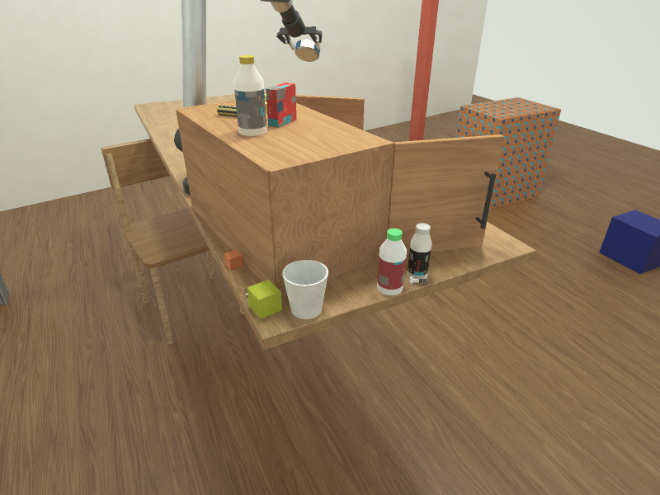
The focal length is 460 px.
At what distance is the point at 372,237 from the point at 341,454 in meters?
1.00

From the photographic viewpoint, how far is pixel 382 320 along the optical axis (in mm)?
2315

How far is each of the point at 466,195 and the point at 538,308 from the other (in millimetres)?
1614

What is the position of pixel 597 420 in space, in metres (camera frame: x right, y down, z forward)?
(1.058, 0.683, 1.805)

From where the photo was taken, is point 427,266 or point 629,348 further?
point 629,348

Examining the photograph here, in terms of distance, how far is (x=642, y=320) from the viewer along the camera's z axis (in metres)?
2.32

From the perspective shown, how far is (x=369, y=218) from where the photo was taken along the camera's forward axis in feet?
3.33

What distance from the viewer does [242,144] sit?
0.94m

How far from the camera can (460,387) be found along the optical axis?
76.60 inches

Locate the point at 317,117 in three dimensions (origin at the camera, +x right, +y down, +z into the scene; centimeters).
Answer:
(-3.1, -31.9, 112.2)

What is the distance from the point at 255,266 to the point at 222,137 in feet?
0.95

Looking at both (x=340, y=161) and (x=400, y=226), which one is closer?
(x=340, y=161)

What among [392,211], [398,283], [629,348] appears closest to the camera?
[398,283]

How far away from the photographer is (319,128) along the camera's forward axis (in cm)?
104.6

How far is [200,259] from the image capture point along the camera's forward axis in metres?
2.80

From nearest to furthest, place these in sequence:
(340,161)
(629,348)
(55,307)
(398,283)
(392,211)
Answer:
(340,161)
(398,283)
(392,211)
(629,348)
(55,307)

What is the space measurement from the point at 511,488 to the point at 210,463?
1.05 meters

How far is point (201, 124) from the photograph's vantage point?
106.4 centimetres

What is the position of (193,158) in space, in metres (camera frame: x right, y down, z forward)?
(-0.352, -0.229, 1.178)

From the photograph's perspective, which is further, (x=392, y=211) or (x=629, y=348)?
(x=629, y=348)

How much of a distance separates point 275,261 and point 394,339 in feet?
4.61

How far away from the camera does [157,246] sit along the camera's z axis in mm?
2039

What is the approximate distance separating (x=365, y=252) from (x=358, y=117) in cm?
46.3
